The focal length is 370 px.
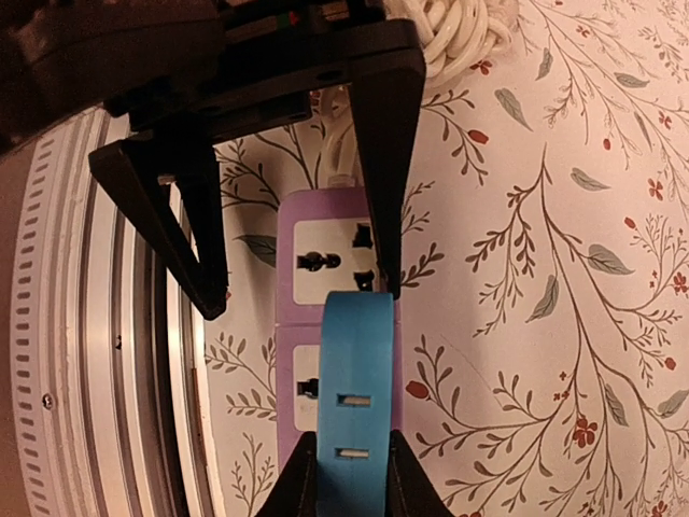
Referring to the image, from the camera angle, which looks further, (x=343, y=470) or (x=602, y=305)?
(x=602, y=305)

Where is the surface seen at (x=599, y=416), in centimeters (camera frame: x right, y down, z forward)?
(12.7, 8.0, 14.2)

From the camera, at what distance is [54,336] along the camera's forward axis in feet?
0.59

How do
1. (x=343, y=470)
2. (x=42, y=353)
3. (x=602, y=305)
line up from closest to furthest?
(x=343, y=470), (x=602, y=305), (x=42, y=353)

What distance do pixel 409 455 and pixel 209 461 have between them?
148 millimetres

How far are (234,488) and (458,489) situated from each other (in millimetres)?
109

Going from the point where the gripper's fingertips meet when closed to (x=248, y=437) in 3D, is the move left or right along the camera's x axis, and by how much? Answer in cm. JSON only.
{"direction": "left", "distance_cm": 4.8}

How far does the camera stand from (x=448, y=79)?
188mm

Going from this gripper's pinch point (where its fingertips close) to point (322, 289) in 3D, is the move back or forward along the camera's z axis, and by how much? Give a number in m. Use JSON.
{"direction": "forward", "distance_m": 0.048}

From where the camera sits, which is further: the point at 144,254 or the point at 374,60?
the point at 144,254

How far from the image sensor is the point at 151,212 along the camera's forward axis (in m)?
0.11

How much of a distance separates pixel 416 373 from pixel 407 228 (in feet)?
0.22

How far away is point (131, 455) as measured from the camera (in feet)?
0.53

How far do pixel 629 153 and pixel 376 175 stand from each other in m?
0.18

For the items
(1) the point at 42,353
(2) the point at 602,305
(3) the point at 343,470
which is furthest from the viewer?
(1) the point at 42,353

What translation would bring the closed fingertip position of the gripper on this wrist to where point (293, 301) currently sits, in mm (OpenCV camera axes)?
(-22, -35, 48)

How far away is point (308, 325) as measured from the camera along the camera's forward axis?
13.8cm

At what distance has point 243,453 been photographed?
6.15 inches

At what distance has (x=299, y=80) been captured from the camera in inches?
3.73

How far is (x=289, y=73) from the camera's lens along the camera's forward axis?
0.289 ft

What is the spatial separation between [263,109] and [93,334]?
162 millimetres

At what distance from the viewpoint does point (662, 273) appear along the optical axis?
15.3cm

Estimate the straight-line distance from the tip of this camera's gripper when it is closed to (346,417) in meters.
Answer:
0.02

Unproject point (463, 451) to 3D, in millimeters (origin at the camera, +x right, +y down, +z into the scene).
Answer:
(54, 90, 147)

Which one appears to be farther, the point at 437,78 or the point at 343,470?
the point at 437,78

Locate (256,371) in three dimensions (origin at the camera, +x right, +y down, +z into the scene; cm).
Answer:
(-4.2, 5.4, 16.5)

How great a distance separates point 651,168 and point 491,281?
137 millimetres
